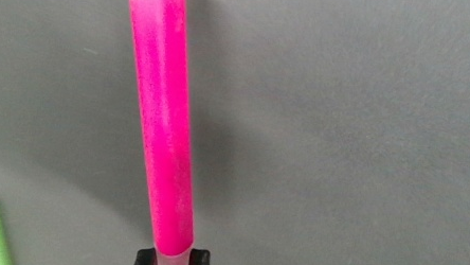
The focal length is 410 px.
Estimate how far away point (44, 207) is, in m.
0.207
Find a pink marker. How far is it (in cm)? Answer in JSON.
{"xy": [163, 122], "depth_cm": 12.5}
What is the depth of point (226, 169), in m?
0.168
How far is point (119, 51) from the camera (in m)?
0.155
